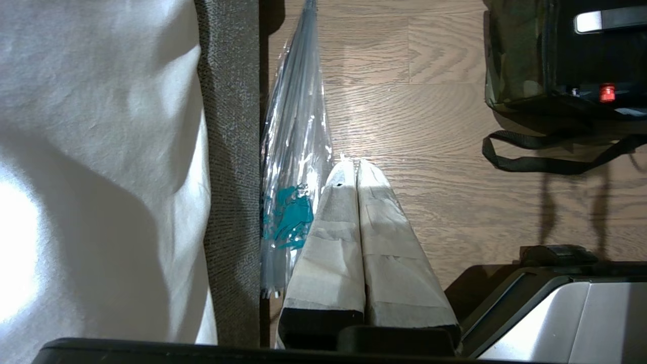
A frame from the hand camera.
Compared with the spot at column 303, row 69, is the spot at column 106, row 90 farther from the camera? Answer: No.
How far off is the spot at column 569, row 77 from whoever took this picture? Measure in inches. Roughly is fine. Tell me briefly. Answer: Close to 17in.
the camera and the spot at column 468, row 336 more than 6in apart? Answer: Yes.
